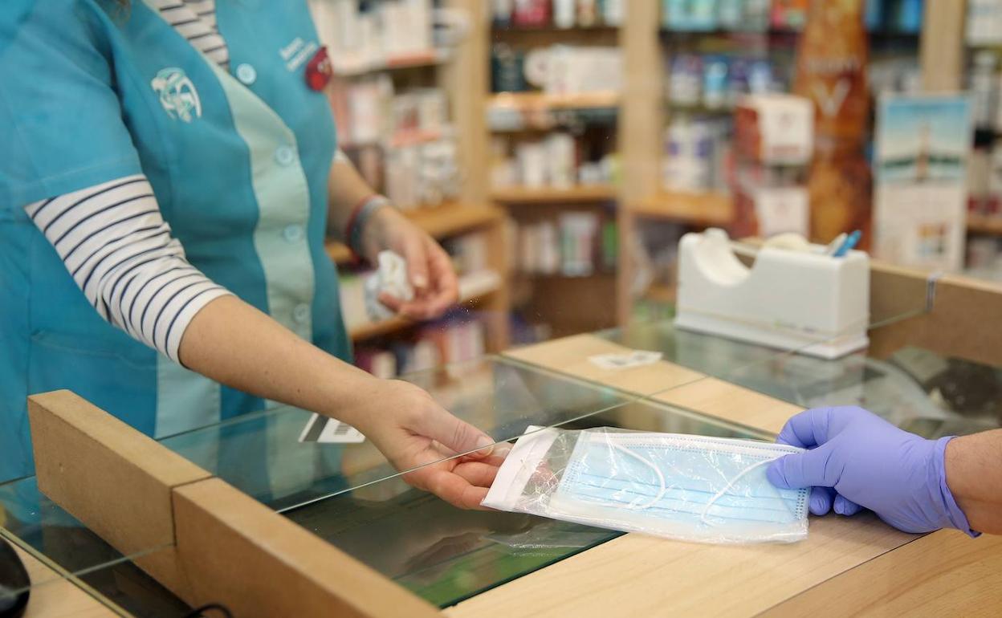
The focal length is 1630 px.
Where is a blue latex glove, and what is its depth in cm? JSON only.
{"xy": [868, 469], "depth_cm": 107.5}
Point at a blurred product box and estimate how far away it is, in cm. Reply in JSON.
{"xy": [775, 129], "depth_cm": 268.6}
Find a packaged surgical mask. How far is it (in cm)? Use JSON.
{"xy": [651, 484], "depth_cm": 111.4}
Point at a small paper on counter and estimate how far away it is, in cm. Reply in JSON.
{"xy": [625, 359], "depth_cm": 134.8}
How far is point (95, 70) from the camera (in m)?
1.171
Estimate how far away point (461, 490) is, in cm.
109.3
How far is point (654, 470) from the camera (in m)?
1.127
